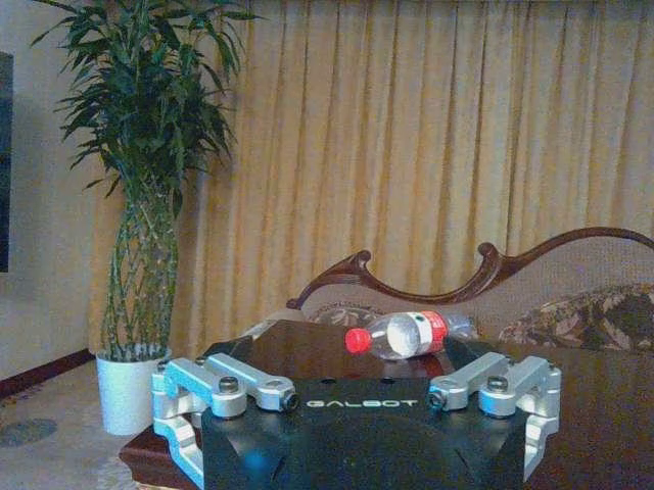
Q1. I want to know how far the bottle at (404, 333) is from the surface at (423, 43).
A. 4.3 m B. 2.3 m C. 15.6 m D. 8.2 m
A1. B.

Q2. I want to know how far the surface at (478, 193) is from the surface at (571, 18).
A. 3.1 m B. 1.8 m C. 1.1 m
A2. C.

Q3. I want to know how far the surface at (456, 271) is from the surface at (311, 372).
A. 3.5 m B. 2.0 m
A3. B.

Q4. I want to know how far the surface at (297, 76) is from the surface at (220, 219).
A. 1.0 m B. 1.6 m
A4. A.

